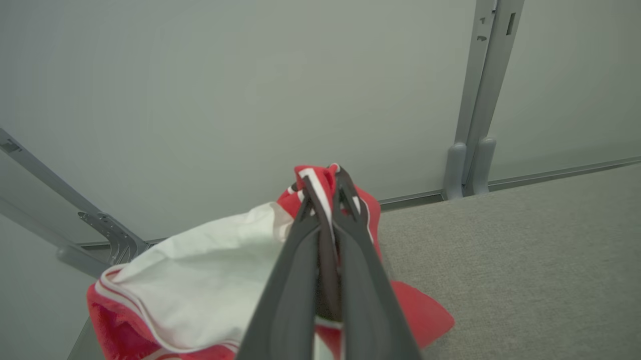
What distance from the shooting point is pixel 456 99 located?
0.47 m

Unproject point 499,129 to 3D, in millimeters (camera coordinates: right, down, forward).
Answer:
(388, -92, 523)

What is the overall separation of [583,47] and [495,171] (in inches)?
11.69

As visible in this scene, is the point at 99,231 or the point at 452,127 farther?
the point at 99,231

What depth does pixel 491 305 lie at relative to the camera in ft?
0.72

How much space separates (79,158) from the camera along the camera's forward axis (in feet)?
1.87

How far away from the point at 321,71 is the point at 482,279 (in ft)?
1.27

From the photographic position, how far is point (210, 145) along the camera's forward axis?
0.55m

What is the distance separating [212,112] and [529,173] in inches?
30.35

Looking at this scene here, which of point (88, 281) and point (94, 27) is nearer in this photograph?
point (94, 27)

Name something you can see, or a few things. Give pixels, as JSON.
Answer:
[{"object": "red-and-white garment", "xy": [200, 260]}]

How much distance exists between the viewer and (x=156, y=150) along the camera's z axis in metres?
0.56

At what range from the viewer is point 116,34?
39.4cm

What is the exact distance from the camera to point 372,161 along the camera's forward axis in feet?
1.90

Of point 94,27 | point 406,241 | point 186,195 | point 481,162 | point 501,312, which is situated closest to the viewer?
point 501,312

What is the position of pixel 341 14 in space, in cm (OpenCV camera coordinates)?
(3.2, -24.8, 38.0)

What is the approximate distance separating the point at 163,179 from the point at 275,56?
1.437 feet

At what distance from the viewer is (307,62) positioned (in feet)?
1.41
